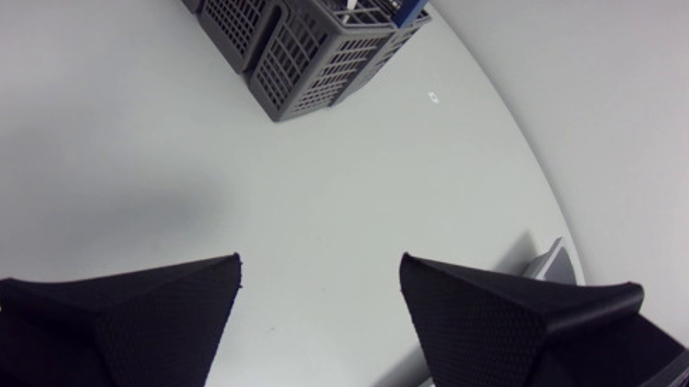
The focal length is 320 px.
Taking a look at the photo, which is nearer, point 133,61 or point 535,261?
point 133,61

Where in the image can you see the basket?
(295,12)

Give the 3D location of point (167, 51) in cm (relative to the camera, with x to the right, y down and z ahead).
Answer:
(-16.4, -13.2, 24.8)

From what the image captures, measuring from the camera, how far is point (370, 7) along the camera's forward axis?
21.9 cm

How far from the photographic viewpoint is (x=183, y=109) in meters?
0.24

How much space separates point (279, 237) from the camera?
0.24 meters

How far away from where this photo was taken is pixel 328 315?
0.774ft

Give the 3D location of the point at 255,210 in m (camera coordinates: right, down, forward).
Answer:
(-0.067, 0.013, 0.239)

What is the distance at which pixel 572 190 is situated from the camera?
1.826ft

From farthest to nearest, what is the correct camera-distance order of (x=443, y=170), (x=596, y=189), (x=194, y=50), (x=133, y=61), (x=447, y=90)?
1. (x=596, y=189)
2. (x=447, y=90)
3. (x=443, y=170)
4. (x=194, y=50)
5. (x=133, y=61)

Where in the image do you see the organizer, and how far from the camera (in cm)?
[550, 260], 35.0 cm

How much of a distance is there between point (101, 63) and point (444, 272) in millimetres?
301

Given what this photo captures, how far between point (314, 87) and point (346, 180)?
0.300 ft

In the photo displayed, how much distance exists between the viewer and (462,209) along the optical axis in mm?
374

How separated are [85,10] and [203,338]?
34.4 cm

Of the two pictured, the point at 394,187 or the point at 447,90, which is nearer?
the point at 394,187

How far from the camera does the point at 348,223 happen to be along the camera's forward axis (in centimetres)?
27.9

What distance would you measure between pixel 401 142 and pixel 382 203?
0.297 feet

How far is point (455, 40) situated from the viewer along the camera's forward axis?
1.987 ft
